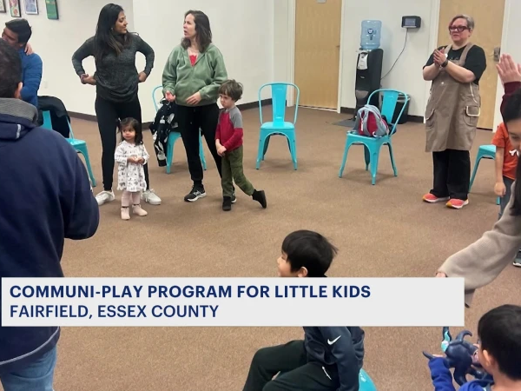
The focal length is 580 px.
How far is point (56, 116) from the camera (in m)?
4.586
